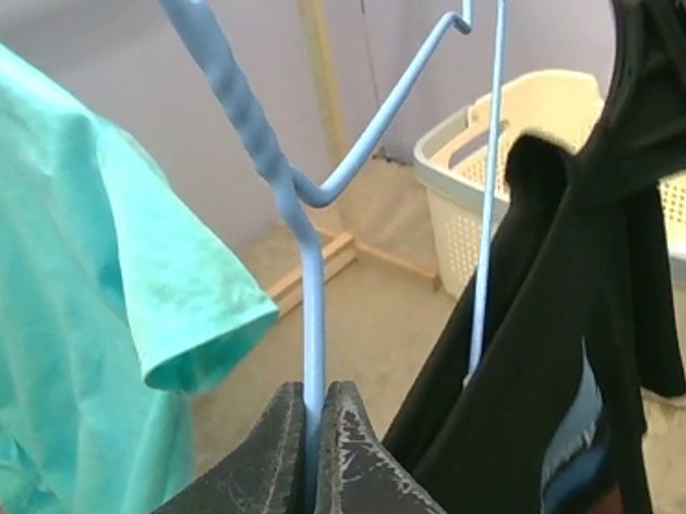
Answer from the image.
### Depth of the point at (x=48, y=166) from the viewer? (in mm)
419mm

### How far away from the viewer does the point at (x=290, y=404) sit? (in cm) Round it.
13cm

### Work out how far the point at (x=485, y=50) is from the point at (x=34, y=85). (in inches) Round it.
28in

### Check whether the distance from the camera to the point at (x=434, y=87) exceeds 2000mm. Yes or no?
no

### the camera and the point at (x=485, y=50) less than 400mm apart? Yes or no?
no

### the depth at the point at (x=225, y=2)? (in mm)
912mm

